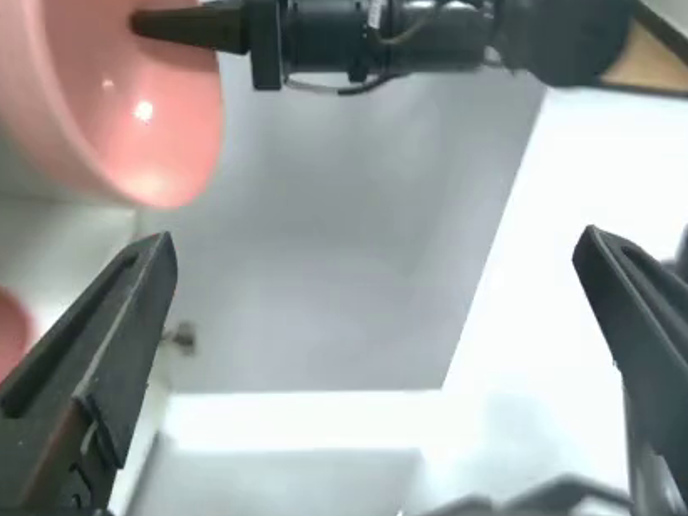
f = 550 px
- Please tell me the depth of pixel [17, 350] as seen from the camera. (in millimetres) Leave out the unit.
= 403
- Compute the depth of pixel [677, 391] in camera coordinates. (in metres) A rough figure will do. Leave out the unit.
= 0.09
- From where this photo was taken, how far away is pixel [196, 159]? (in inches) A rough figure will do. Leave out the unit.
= 13
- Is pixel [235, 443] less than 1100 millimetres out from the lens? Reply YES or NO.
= YES.
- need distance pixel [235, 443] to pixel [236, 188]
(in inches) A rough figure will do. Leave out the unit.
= 18
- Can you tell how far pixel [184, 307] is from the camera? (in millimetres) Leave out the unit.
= 674
